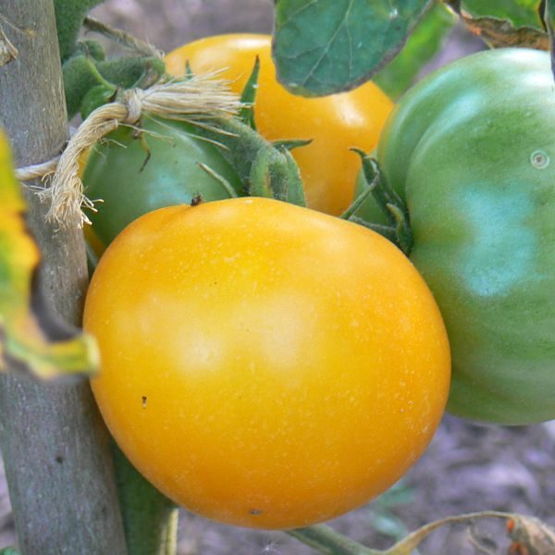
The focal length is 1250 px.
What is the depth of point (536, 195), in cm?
26.4
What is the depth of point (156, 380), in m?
0.244
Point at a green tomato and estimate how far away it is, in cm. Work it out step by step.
Pixel: (152, 173)
Edge pixels: (85, 191), (220, 156)
Size in the image = sqrt((220 - 85)^2 + (191 - 156)^2) = 139 px
Real size: about 3.2 cm
Distance from the camera = focal length * real size / size in the image = 1250 * 3.2 / 139 = 28.8 cm
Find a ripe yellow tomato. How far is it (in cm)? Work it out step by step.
Pixel: (265, 359)
Edge pixels: (90, 289), (434, 428)
Size in the image = sqrt((434 - 90)^2 + (428 - 289)^2) = 371 px
Real size: about 7.3 cm
Distance from the camera = focal length * real size / size in the image = 1250 * 7.3 / 371 = 24.6 cm
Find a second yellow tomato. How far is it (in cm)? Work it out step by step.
Pixel: (297, 115)
Edge pixels: (195, 41), (358, 161)
Size in the image = sqrt((358 - 195)^2 + (161 - 41)^2) = 202 px
Real size: about 5.2 cm
Distance from the camera = focal length * real size / size in the image = 1250 * 5.2 / 202 = 32.2 cm
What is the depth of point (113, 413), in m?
0.255
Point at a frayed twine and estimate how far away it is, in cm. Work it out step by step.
Pixel: (114, 115)
Edge pixels: (38, 192), (217, 72)
Size in the image = sqrt((217 - 38)^2 + (192 - 72)^2) = 216 px
Real size: about 4.7 cm
Distance from the camera = focal length * real size / size in the image = 1250 * 4.7 / 216 = 27.2 cm
